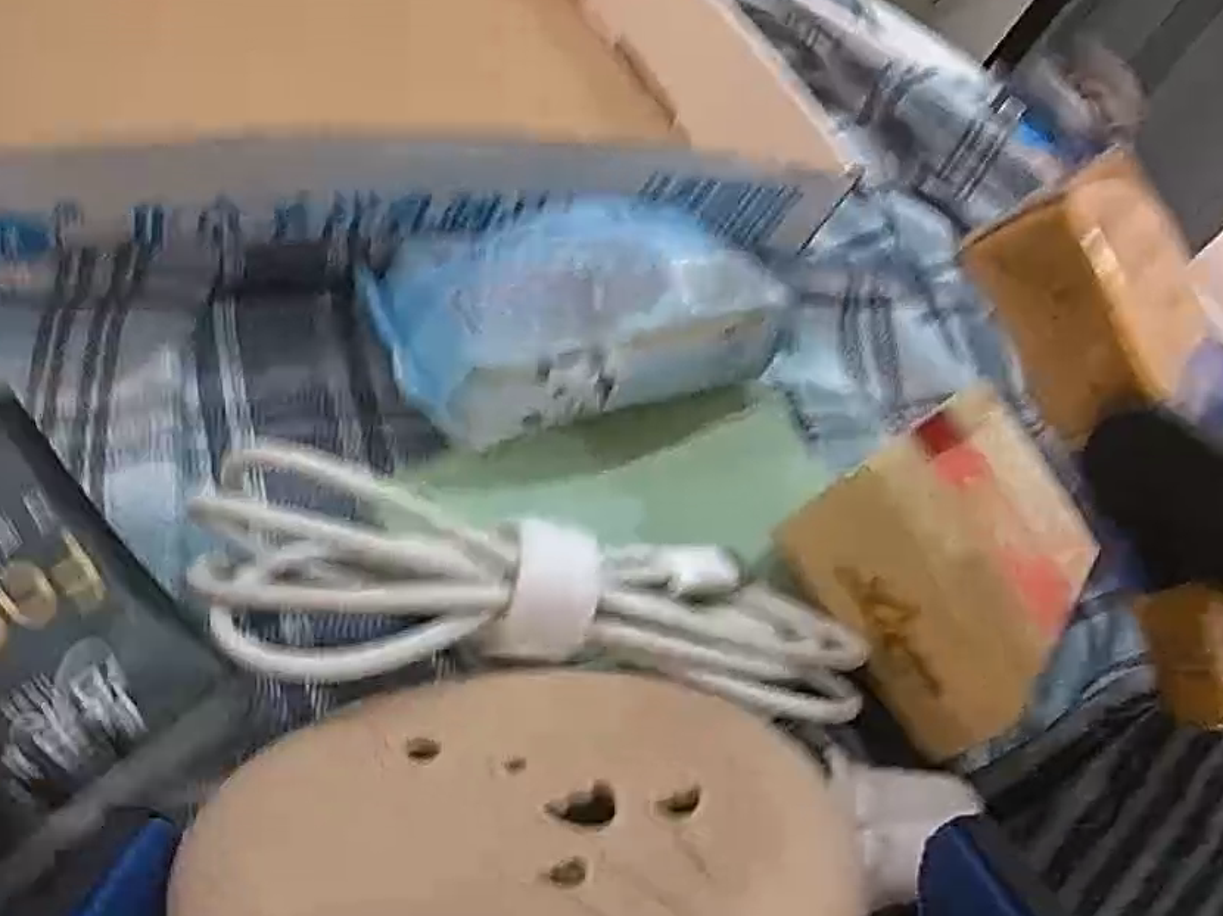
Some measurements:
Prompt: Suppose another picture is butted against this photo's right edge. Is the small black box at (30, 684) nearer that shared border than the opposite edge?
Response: no

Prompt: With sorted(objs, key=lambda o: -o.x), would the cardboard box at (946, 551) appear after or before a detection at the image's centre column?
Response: before

